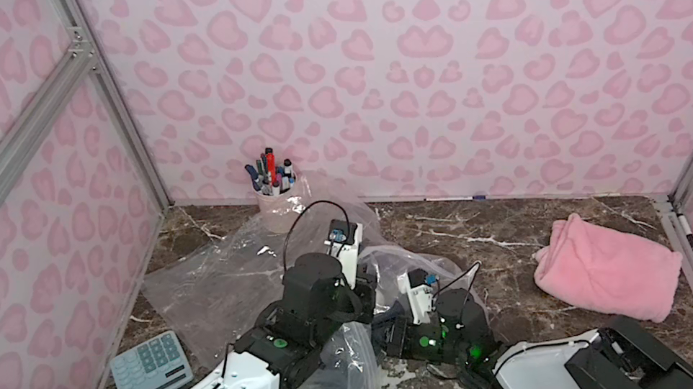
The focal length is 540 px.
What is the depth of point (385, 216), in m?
1.213
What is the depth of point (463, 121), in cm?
112.4
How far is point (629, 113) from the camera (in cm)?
110.5
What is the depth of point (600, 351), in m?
0.588
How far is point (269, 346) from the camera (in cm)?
61.1
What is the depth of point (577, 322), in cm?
103.0
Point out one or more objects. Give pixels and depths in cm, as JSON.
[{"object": "pink fluffy blanket", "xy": [595, 267], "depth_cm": 106.2}, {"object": "pink pen cup", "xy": [279, 212], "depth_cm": 109.3}]
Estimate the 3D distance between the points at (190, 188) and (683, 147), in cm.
110.8
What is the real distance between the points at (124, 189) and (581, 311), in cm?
96.0
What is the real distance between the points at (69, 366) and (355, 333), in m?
0.533
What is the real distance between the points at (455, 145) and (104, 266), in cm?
75.2
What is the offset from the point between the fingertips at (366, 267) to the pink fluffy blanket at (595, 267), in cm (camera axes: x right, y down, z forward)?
44.0, 1.0, 22.1
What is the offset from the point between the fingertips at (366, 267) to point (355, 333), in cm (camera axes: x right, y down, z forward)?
-1.4, 9.8, -3.8
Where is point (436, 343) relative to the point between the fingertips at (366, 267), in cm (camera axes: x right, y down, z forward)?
10.9, 11.6, -2.0
